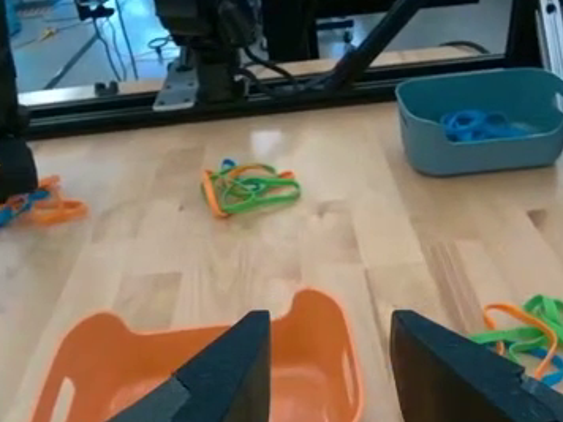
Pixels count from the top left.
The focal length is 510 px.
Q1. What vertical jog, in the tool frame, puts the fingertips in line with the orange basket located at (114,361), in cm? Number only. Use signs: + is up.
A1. -10.6

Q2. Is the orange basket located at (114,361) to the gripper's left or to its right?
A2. left

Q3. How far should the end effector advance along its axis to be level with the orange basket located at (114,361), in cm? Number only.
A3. 16.3

